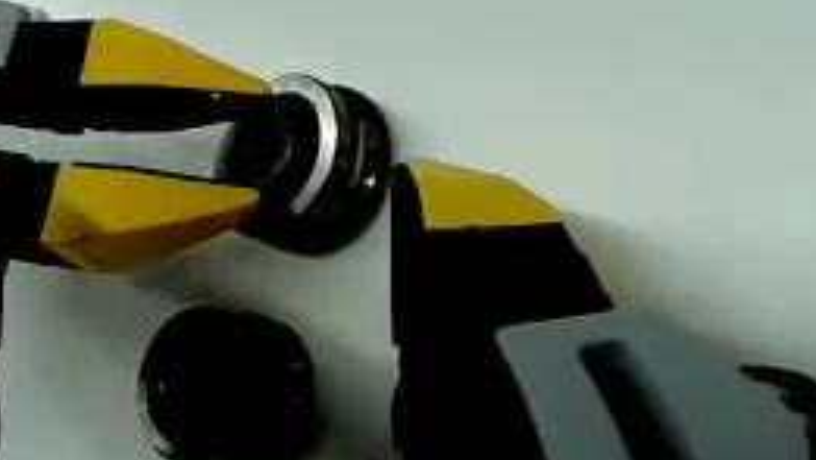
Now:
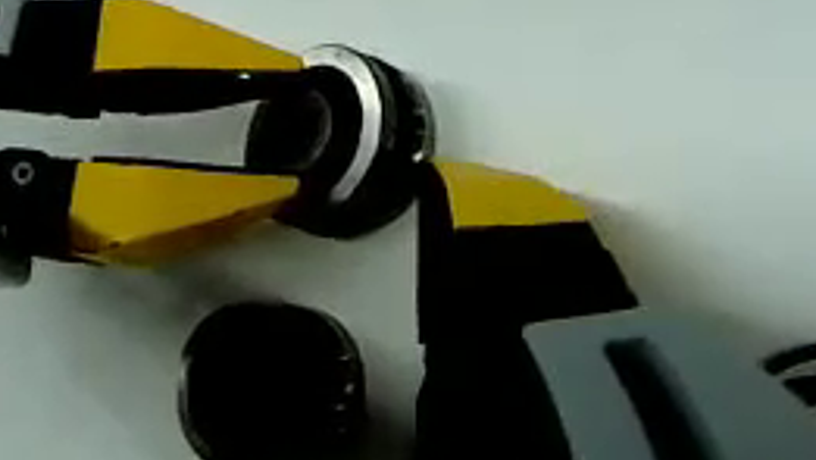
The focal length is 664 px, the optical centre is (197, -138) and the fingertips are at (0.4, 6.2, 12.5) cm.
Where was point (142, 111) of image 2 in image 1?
[121, 129]
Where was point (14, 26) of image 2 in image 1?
[9, 43]
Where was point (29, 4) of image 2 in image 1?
[24, 25]
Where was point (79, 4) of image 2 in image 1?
[70, 26]
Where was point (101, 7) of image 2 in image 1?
[91, 29]
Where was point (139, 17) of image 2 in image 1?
[124, 39]
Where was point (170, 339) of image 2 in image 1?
[132, 339]
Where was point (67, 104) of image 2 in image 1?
[54, 122]
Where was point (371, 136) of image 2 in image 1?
[326, 158]
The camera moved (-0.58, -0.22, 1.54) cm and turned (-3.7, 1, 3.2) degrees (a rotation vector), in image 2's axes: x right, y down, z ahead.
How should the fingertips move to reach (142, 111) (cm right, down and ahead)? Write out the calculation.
In image 1: (121, 129)
Lens distortion: too large to triangulate
Estimated depth ≈ 15.1 cm
Right of the camera ≈ -1.3 cm
Down from the camera ≈ 6.0 cm
From the fingertips = (right, down, depth) - fingertips = (-1.3, 6.0, 15.1) - (0.4, 6.2, 12.5) = (-1.7, -0.2, 2.6) cm
Is that point where the fingertips would close? no
